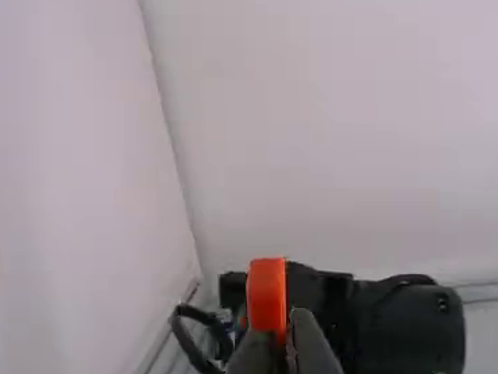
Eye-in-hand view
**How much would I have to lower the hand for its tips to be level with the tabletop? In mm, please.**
~354 millimeters

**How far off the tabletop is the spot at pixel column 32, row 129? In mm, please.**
~0 millimeters

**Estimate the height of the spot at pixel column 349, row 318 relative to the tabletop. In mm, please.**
~348 millimeters

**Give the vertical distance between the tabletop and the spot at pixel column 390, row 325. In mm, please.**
~369 millimeters

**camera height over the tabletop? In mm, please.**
~376 millimeters

